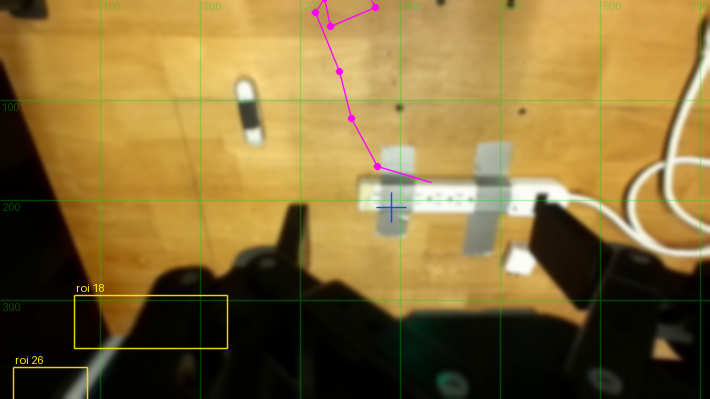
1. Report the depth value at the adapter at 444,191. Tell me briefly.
Maybe 22.4 inches.
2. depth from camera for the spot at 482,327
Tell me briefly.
Estimated at 3.6 inches.
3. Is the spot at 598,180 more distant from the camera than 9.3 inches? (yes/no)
yes
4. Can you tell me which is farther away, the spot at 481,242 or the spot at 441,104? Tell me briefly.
Farther: the spot at 481,242
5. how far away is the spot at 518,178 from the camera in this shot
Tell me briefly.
22.7 inches, roughly.
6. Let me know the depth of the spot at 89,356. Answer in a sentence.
The spot at 89,356 sits about 28.7 inches away.
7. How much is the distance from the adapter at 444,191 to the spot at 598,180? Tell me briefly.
Roughly 8.5 inches.
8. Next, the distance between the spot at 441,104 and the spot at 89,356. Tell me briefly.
approx 29.3 inches
